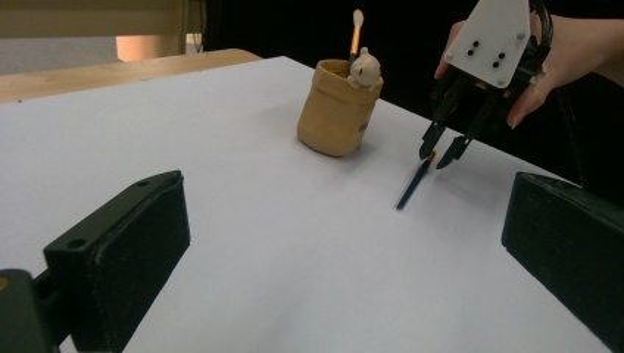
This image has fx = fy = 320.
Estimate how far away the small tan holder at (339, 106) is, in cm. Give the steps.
True span ≈ 6.2 cm
Edge pixels: (308, 98), (368, 118)
Span in pixels = sqrt((368 - 308)^2 + (118 - 98)^2) = 63 px
Depth = focal length * true span / span in pixels = 320 * 6.2 / 63 = 31.5 cm
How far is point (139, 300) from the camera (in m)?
0.067
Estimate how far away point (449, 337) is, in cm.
19.0
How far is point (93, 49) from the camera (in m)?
2.071
